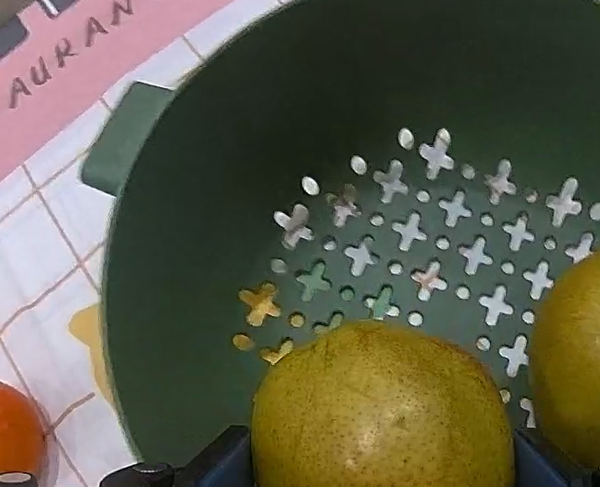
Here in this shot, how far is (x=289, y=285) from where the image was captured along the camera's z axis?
232 millimetres

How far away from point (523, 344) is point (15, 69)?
290mm

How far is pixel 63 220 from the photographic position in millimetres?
261

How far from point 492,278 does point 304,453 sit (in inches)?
5.28

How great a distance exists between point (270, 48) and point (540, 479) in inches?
5.51

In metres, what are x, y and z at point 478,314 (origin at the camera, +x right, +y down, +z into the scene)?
(0.066, 0.026, 0.224)

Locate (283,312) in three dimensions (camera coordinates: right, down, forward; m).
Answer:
(-0.006, 0.025, 0.228)

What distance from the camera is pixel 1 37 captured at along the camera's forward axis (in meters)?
0.331

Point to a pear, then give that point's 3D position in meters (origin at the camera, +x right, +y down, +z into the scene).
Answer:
[381, 458], at (0.015, 0.041, 0.113)

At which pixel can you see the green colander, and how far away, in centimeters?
(216,168), 19.3 centimeters

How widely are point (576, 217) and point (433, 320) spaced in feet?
0.235

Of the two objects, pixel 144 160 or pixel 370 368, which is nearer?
pixel 370 368

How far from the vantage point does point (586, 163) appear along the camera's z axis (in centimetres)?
22.0

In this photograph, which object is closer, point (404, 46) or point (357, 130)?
point (404, 46)

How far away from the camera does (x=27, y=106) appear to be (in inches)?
11.75

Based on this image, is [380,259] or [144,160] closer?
[144,160]

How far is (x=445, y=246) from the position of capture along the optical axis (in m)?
0.237

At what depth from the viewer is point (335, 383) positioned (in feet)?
0.407

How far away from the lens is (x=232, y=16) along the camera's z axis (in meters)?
0.297
